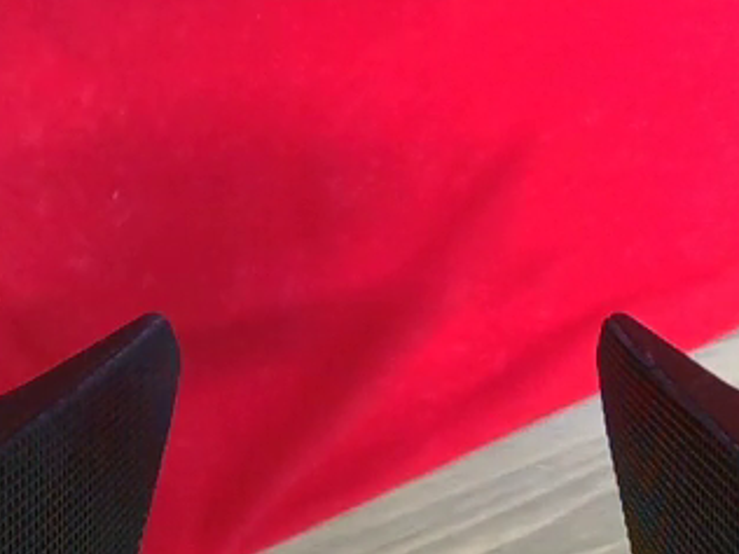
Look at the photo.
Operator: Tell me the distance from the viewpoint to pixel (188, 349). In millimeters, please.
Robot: 185 millimeters
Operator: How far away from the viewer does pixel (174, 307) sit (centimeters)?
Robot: 18.2 centimeters
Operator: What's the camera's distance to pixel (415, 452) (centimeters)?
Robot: 20.7 centimeters
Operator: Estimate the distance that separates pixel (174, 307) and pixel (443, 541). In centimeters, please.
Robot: 8.9 centimeters
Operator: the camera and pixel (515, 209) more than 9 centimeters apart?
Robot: Yes
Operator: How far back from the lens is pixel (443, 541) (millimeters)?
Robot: 222 millimeters
